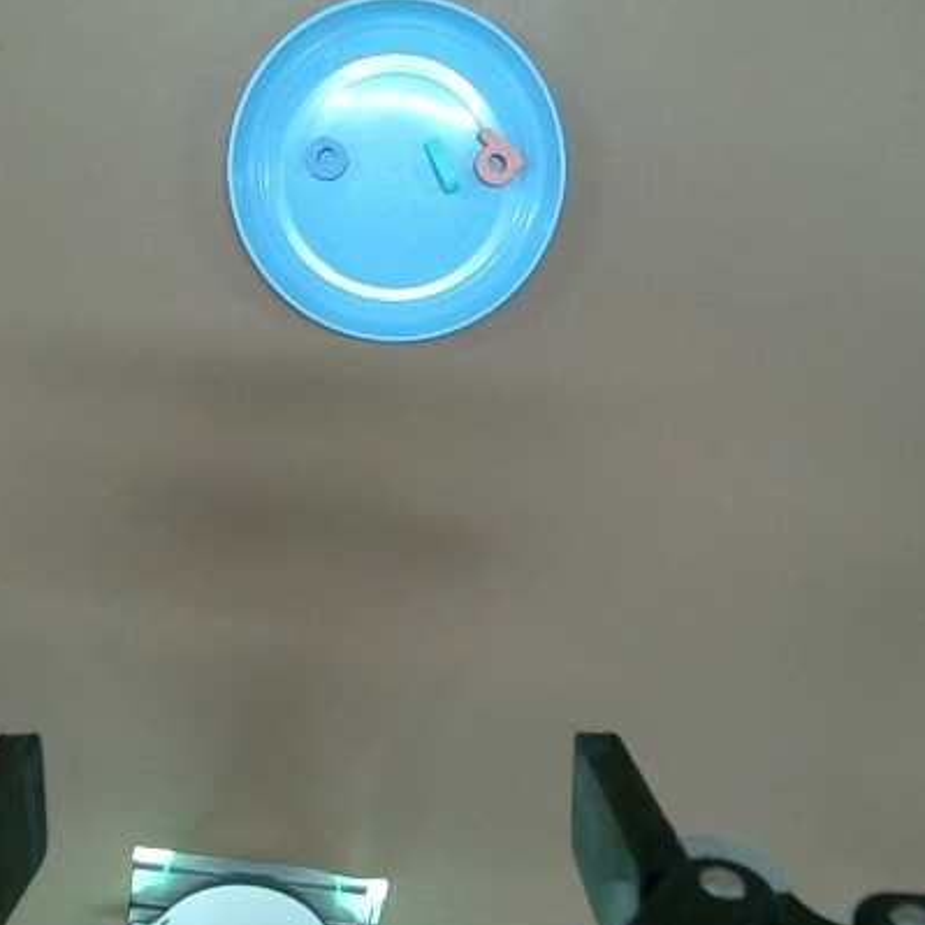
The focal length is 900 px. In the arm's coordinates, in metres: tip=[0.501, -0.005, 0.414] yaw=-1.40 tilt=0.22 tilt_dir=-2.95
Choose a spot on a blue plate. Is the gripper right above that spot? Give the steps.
Blue plate: at (369, 216)
Where the gripper would land: (346, 312)
Error right in the picture ≈ 0.015 m
Error up in the picture ≈ 0.056 m
Picture right, in the arm's axes = (cos(yaw), sin(yaw)) = (cos(-1.40), sin(-1.40)) = (0.170, -0.985)
Picture up, in the arm's axes = (-sin(yaw), cos(yaw)) = (0.985, 0.170)
Move = error right × picture right + error up × picture up = 0.015 × (0.170, -0.985) + 0.056 × (0.985, 0.170) = (0.058, -0.005) m
Target = tip + move = (0.501, -0.005) + (0.058, -0.005) = (0.559, -0.010) m
Length of the move = √(0.058² + (-0.005)²) = 0.058 m
Lined up (within 0.02 m)? 0.058 ≥ 0.02, so no
